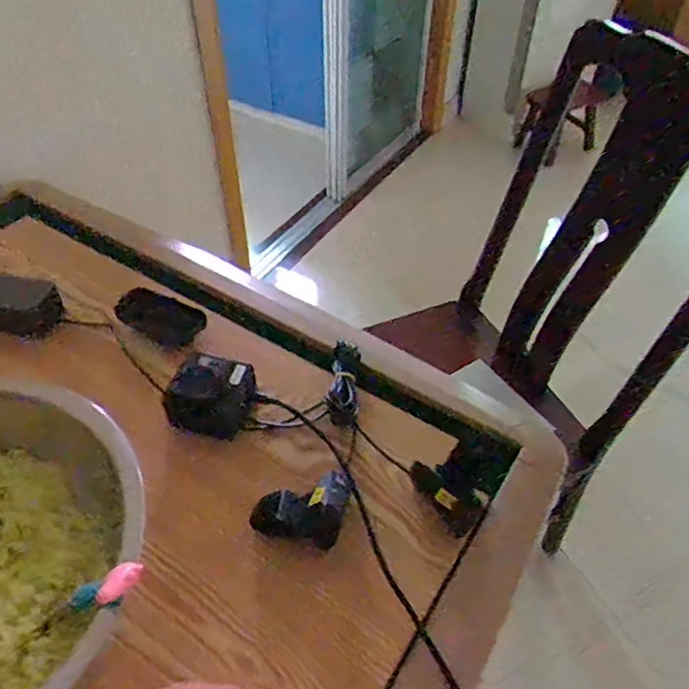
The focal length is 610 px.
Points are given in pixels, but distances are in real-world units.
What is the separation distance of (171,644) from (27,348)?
397 mm

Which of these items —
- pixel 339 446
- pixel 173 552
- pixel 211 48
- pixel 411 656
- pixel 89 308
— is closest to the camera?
pixel 411 656

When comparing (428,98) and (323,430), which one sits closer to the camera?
(323,430)

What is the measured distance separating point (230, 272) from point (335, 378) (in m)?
0.274

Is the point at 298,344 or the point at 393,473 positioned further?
the point at 298,344

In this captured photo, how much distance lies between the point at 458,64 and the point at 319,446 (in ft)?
7.840

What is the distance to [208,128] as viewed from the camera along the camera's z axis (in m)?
1.490

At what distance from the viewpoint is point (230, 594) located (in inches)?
21.22

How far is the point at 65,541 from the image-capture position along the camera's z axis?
54.4 cm

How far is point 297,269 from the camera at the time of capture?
7.771ft

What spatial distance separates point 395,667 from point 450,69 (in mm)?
2582

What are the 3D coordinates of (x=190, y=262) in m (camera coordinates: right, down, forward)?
(-0.221, -0.118, 0.879)

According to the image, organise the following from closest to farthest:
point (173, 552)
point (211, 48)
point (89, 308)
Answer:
point (173, 552) < point (89, 308) < point (211, 48)

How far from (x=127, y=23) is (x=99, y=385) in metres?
0.947

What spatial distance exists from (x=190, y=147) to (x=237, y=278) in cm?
82.5

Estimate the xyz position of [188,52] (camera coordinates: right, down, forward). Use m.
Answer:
(-0.333, -0.625, 1.310)

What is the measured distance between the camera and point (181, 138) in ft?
5.006

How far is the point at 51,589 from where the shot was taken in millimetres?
504

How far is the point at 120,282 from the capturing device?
81.6cm

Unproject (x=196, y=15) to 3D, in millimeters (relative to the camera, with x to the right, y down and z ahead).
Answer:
(-306, -681, 1268)

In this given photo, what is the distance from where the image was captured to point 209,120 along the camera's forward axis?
1.467 m

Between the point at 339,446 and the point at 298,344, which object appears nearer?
the point at 339,446

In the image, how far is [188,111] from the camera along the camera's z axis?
1451 mm
